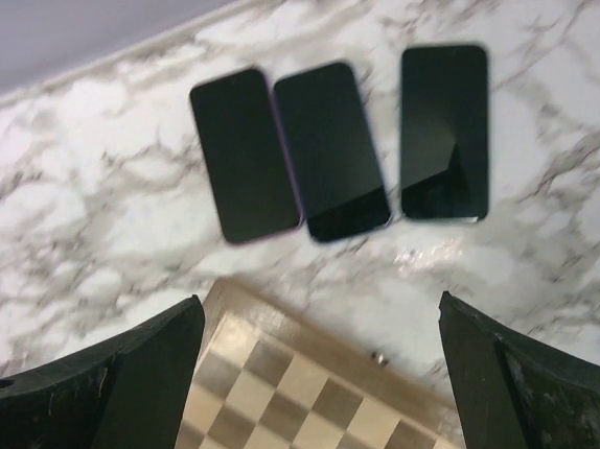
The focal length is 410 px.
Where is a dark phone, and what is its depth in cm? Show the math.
Location: (444, 78)
Endpoints: (444, 46), (444, 218)
Apparent size = 218 - 46 = 172 px
Physical size ≈ 14.3 cm
Depth = focal length · physical size / apparent size = 410 · 14.3 / 172 = 34.1 cm
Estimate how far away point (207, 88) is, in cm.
35.4
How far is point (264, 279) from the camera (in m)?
0.346
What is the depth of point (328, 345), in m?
0.313
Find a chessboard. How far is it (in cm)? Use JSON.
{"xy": [294, 417], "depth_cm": 31.2}
